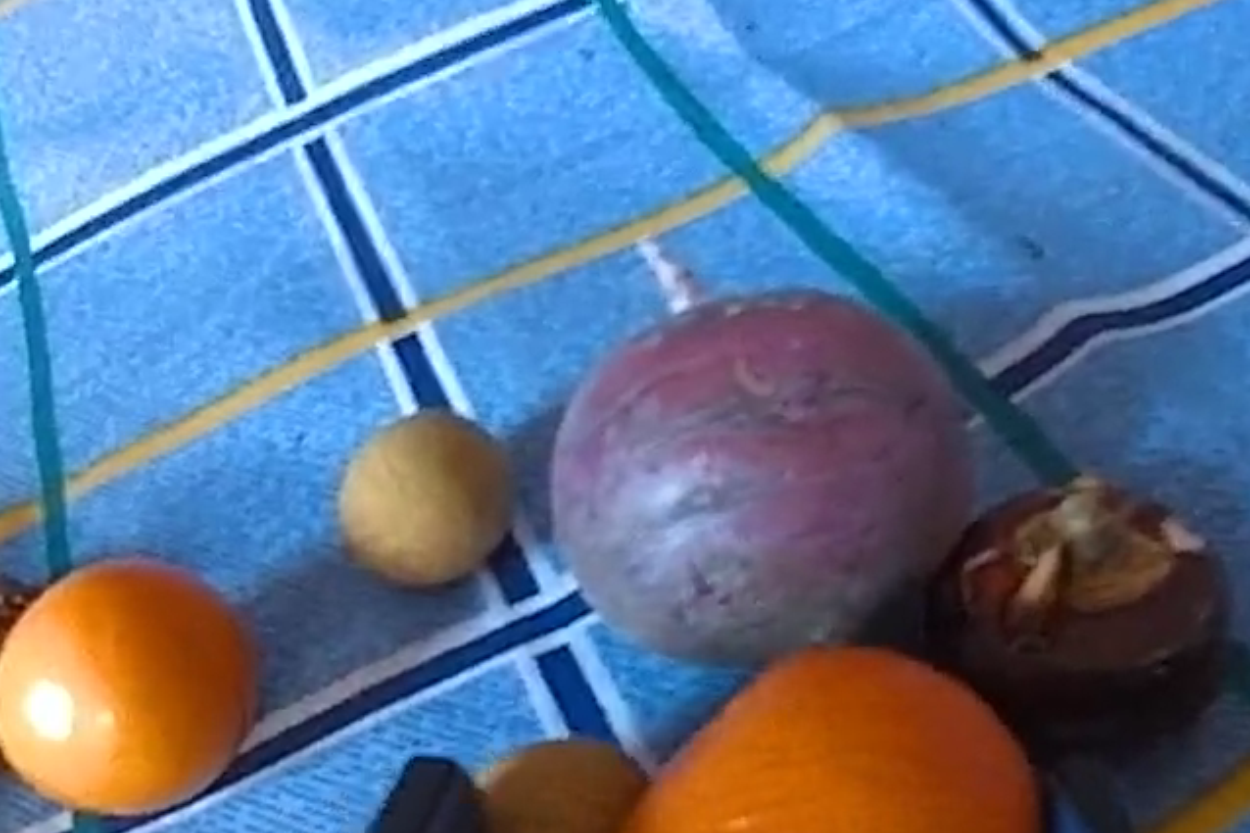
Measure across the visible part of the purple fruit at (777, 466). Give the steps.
Physical size ~ 5.0 cm
Edges: (583, 587), (936, 369)
Apparent size = sqrt((936 - 583)**2 + (587 - 369)**2) = 415 px
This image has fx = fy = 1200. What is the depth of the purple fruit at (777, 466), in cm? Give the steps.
Distance = focal length * physical size / apparent size = 1200 * 5.0 / 415 = 14.5 cm
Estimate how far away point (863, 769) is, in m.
0.104
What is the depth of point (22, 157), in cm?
25.0
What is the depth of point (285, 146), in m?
0.260
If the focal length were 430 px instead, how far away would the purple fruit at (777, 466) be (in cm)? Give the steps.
Distance = focal length * physical size / apparent size = 430 * 5.0 / 415 = 5.2 cm
